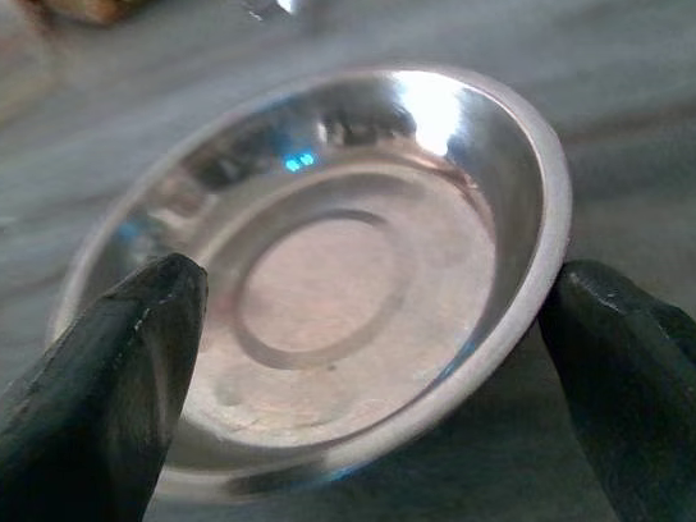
Q1. Determine whether pixel (138, 15) or pixel (624, 97) is closer to the camera.
A1. Pixel (624, 97).

Q2. Say how far pixel (246, 10) is from the plate @ (332, 270).
A2. 22 centimeters.

Q3. depth of the plate @ (332, 270)
A3. 15 centimeters.

Q4. How far away from the viewer does pixel (279, 394) sit?
A4. 13 centimeters.

Q5. Relative to the camera, is pixel (246, 10) nearer than pixel (532, 485)? Yes or no?
A5. No.

Q6. Give me the depth of pixel (276, 175).
A6. 18 centimeters.

